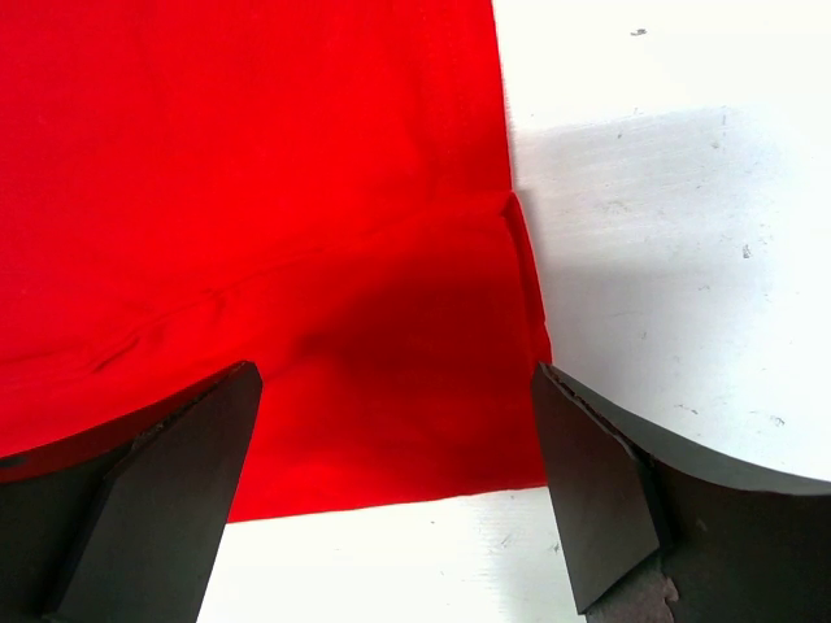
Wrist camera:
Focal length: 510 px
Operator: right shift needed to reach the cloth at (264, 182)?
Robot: Nope
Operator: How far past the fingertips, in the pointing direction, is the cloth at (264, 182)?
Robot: Looks like 61mm.
